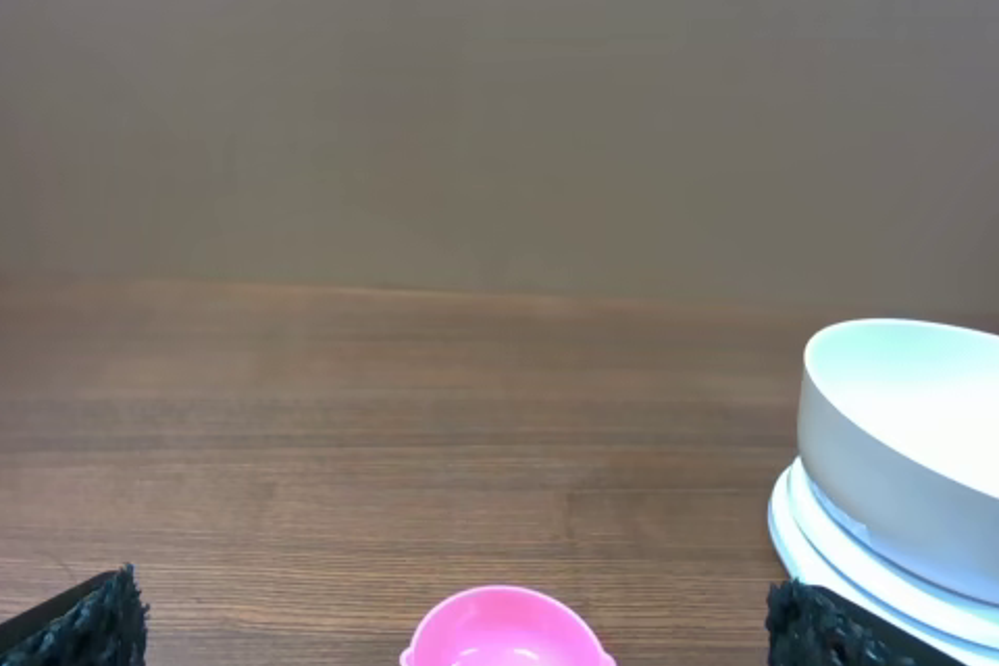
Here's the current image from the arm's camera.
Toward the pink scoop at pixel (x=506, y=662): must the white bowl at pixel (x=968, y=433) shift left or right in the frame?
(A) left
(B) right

A

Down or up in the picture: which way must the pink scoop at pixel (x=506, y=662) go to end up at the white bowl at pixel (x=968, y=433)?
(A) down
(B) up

B

